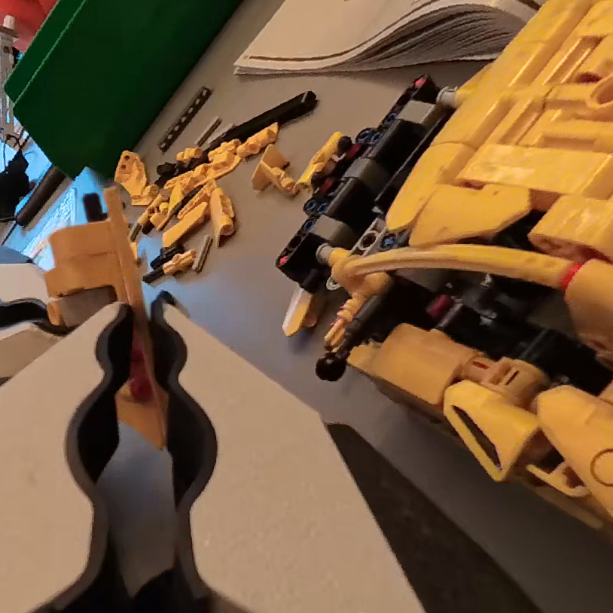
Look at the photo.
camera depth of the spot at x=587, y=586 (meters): 0.146
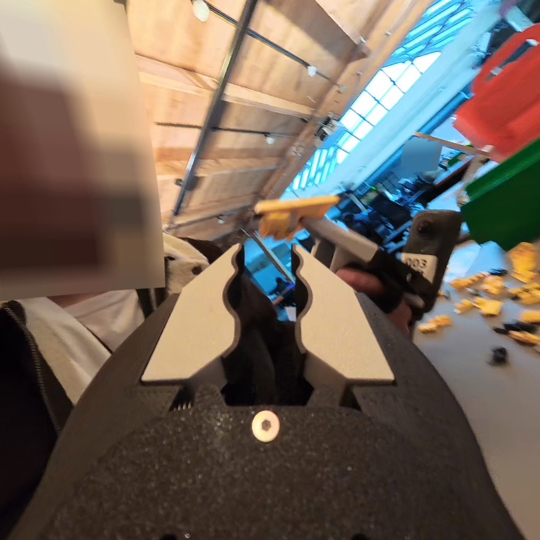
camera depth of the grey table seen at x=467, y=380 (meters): 0.213
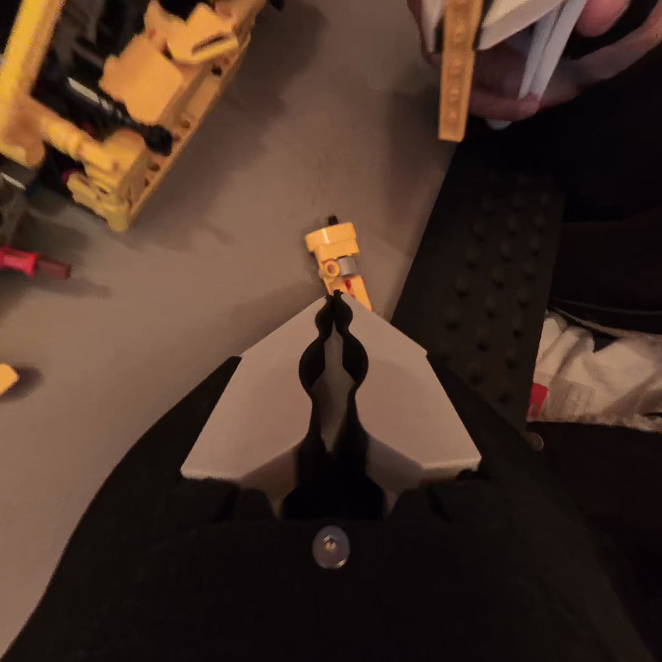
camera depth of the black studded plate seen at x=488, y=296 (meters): 0.190
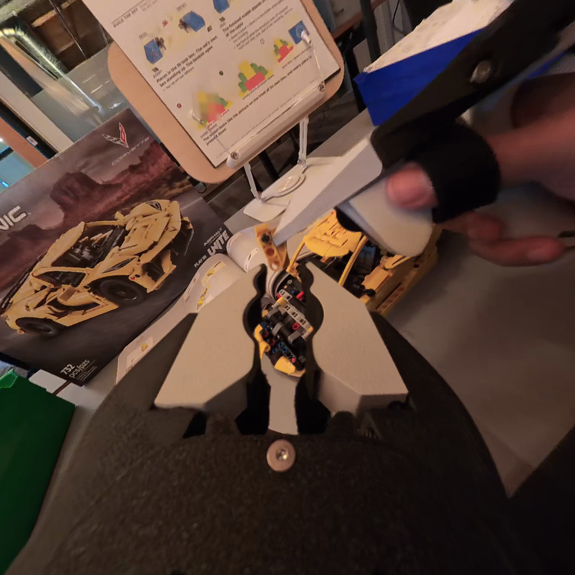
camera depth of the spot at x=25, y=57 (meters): 2.612
